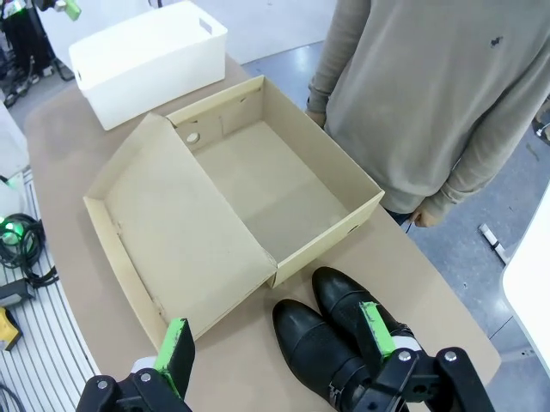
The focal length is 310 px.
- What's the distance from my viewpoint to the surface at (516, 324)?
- ~132.4cm.
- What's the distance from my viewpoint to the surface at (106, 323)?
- ~45.9cm.
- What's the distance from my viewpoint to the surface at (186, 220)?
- ~46.7cm.
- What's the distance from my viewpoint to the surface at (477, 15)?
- ~32.9cm.
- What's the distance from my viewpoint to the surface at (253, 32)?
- ~222.8cm.
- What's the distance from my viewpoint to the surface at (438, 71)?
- ~44.6cm.
